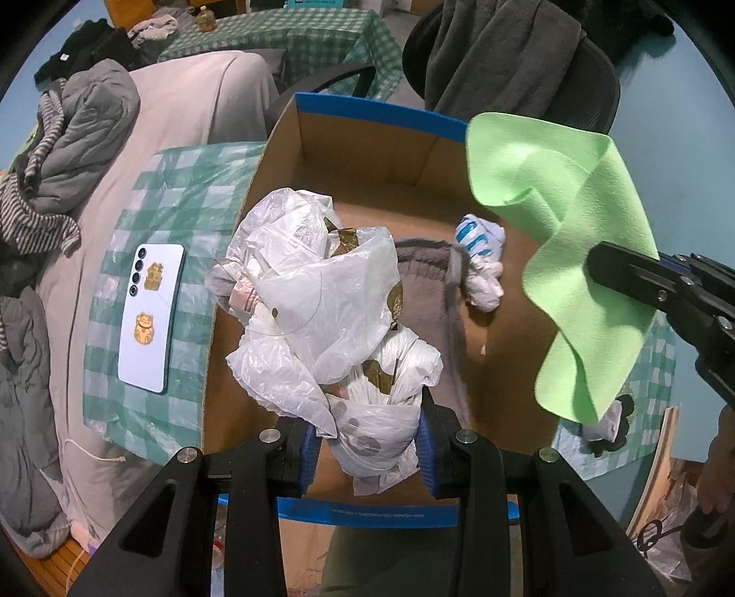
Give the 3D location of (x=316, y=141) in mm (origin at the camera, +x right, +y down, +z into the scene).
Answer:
(-47, -160, 231)

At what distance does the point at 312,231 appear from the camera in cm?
8.6

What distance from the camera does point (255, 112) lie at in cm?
77.6

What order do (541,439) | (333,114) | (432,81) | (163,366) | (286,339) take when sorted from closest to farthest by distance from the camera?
1. (286,339)
2. (541,439)
3. (333,114)
4. (163,366)
5. (432,81)

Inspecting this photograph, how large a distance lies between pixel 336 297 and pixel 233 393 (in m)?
0.14

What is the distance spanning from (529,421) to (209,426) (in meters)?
0.22

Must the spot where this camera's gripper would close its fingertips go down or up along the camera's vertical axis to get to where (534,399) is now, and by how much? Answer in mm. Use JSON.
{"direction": "down", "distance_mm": 33}

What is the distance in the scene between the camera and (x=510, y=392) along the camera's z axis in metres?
0.21

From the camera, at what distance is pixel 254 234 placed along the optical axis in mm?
89

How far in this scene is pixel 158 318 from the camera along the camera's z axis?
23.4 cm

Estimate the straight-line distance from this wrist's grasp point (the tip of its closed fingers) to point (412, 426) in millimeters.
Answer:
45

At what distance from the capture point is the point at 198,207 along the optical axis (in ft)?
0.86

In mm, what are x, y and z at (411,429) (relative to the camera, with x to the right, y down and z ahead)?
(15, 40, 88)

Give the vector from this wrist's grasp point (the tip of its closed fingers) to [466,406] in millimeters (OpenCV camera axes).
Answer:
(95, 57, 114)

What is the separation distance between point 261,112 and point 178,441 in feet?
3.51

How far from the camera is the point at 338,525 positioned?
0.423 ft

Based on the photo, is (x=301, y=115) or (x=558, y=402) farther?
(x=301, y=115)

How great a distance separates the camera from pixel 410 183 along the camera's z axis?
281 mm

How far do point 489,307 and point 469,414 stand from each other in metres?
0.11

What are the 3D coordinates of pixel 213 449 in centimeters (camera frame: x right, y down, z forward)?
(-9.5, 8.7, 14.2)

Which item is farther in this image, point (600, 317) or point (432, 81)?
point (432, 81)

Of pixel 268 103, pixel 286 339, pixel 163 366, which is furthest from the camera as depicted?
pixel 268 103

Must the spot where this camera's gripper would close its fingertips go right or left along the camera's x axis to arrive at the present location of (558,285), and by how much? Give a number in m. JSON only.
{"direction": "right", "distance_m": 0.084}

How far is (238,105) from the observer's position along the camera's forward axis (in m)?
0.67

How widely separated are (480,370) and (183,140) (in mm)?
858

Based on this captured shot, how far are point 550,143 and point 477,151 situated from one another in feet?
0.12

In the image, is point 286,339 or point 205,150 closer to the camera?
point 286,339
